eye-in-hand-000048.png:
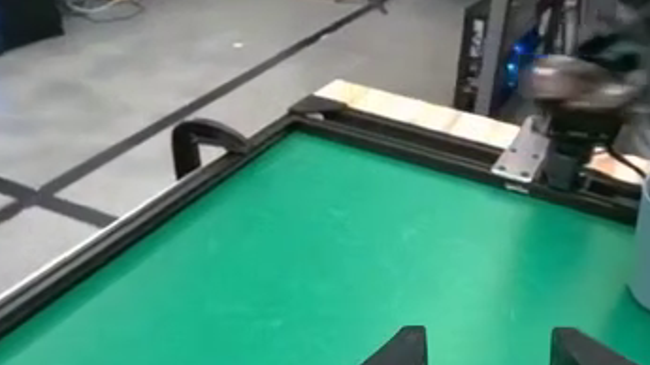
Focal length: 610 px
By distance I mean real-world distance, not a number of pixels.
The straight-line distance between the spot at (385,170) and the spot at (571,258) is 25.5 centimeters.
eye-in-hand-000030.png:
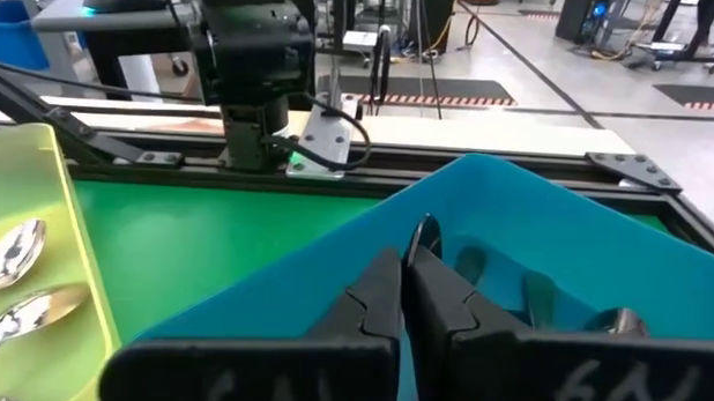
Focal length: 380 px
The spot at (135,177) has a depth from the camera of 34.2 centimeters.
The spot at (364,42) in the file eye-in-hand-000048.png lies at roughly 345.9 centimeters from the camera.
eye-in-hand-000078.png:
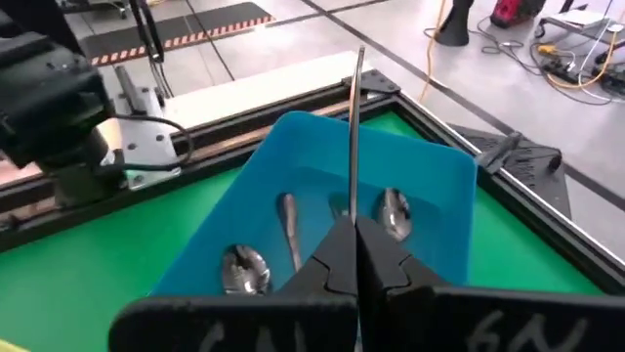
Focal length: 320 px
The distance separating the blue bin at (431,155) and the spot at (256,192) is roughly 17.3 centimeters.
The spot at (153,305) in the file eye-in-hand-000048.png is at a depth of 56.0 centimeters.
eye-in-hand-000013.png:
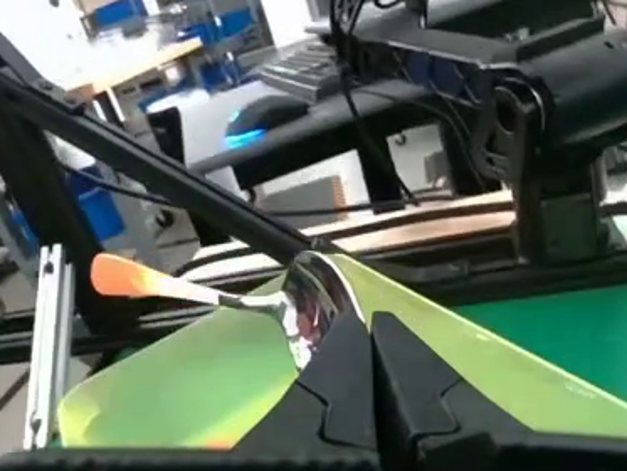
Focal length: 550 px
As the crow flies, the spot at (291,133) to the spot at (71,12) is 339.0 centimeters.
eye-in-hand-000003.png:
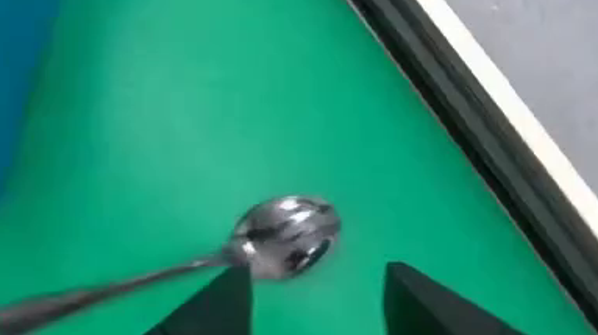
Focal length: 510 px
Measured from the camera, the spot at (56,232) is 24.7 centimeters away.
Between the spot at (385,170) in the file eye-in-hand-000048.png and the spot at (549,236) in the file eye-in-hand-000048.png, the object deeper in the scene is the spot at (385,170) in the file eye-in-hand-000048.png.
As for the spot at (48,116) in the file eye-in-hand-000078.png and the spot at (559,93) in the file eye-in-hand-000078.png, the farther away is the spot at (559,93) in the file eye-in-hand-000078.png.
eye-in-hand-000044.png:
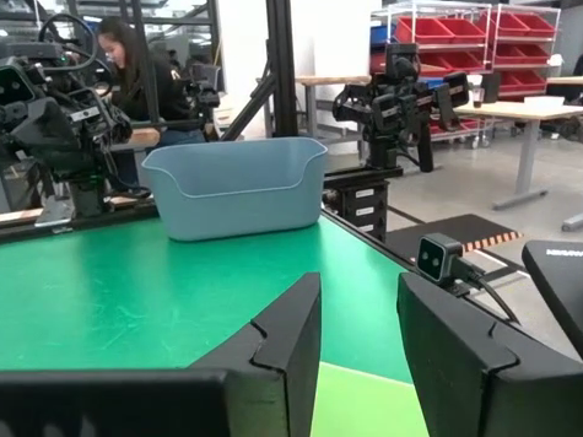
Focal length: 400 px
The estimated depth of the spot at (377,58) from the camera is 464.5 centimeters.
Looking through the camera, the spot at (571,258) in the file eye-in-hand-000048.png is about 60.8 centimeters away.
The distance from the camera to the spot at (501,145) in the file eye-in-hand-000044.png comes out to 516.7 centimeters.
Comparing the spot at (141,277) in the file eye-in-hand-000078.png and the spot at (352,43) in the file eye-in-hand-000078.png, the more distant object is the spot at (352,43) in the file eye-in-hand-000078.png.
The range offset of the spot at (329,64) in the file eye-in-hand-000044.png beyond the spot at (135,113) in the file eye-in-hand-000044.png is 209.3 centimeters.
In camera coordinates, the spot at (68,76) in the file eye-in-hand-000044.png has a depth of 58.6 centimeters.
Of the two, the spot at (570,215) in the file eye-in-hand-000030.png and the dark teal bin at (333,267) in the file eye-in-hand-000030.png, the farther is the spot at (570,215) in the file eye-in-hand-000030.png.
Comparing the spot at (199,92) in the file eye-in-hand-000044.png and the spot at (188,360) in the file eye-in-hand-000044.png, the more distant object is the spot at (199,92) in the file eye-in-hand-000044.png.
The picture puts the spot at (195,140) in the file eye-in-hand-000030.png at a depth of 37.2 centimeters.
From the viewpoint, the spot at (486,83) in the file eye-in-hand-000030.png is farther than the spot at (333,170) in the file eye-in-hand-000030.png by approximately 263.0 centimeters.
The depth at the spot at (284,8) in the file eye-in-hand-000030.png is 27.5 centimeters.
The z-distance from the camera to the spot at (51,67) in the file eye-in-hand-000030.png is 168.3 centimeters.
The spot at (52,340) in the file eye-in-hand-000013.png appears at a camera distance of 39.9 centimeters.
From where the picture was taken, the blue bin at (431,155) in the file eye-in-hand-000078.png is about 31.1 centimeters away.
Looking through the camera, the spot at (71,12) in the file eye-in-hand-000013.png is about 344.7 centimeters away.
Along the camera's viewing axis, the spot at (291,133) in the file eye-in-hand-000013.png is 69.8 centimeters out.
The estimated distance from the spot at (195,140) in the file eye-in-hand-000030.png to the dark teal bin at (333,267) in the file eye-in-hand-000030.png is 24.0 centimeters.
